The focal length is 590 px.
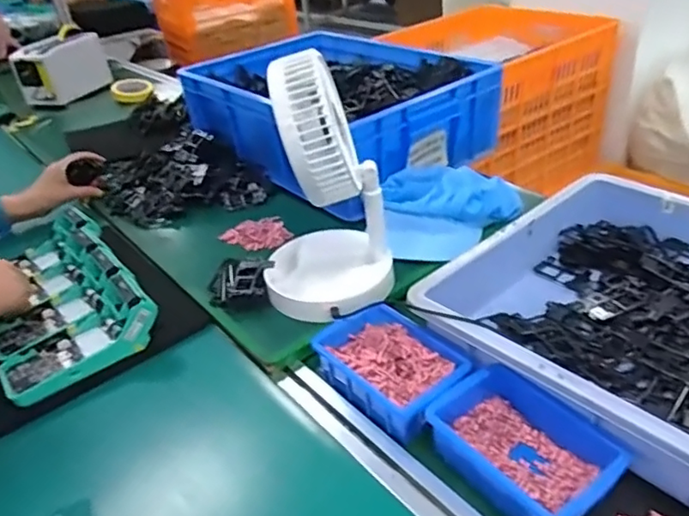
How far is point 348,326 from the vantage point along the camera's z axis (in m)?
0.62

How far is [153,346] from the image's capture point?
69.3 centimetres

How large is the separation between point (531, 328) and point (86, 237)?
0.56 m

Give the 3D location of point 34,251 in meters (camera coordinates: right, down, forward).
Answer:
(-0.439, -0.009, 0.841)

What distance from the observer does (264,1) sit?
8.479ft

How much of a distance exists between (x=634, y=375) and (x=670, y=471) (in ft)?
0.36

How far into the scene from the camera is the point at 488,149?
36.89 inches

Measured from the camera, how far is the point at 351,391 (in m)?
0.59

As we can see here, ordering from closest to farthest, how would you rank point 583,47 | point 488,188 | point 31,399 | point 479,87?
point 31,399
point 488,188
point 479,87
point 583,47

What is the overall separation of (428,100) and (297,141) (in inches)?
13.21

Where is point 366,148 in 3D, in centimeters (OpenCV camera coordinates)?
(3.0, -14.9, 79.5)

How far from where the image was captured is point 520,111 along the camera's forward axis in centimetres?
129.7

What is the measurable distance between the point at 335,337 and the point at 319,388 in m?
0.06

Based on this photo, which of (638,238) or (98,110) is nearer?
(638,238)

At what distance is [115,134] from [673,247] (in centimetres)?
100.9

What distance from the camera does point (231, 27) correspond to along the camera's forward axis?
8.352ft

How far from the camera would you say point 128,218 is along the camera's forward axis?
0.92 m

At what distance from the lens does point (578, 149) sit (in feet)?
4.86

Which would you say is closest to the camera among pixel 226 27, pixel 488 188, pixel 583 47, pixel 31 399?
pixel 31 399

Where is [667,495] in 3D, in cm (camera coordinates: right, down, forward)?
(26.0, 19.1, 46.5)

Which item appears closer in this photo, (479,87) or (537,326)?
(537,326)

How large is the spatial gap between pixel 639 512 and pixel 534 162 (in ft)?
3.46

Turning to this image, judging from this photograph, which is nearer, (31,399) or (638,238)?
(31,399)
